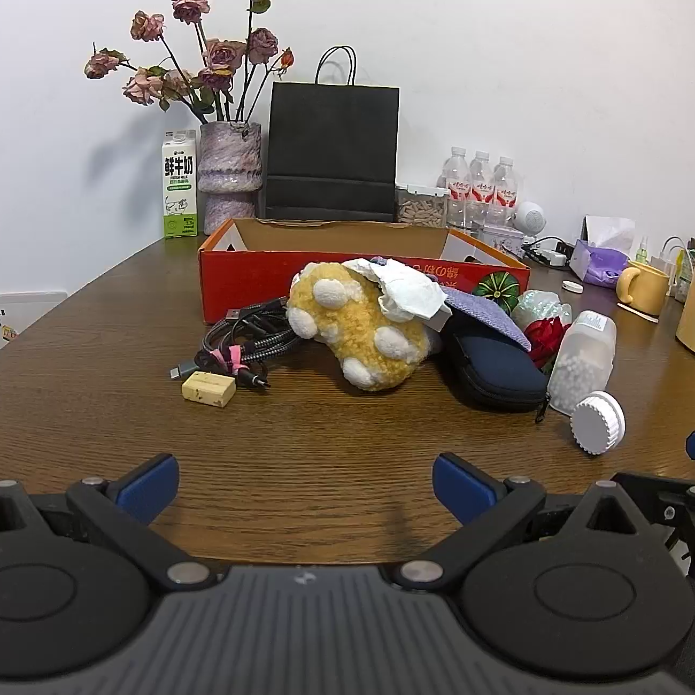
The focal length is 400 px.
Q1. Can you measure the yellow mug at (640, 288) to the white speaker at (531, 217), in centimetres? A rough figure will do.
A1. Approx. 34 centimetres.

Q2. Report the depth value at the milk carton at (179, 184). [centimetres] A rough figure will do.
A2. Approx. 75 centimetres.

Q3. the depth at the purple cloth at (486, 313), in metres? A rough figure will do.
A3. Approx. 0.29 metres.

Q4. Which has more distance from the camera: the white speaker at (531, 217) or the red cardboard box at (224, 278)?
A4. The white speaker.

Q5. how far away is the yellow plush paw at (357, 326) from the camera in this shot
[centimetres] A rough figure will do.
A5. Approx. 26 centimetres.

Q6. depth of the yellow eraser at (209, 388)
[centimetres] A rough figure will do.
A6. Approx. 26 centimetres.

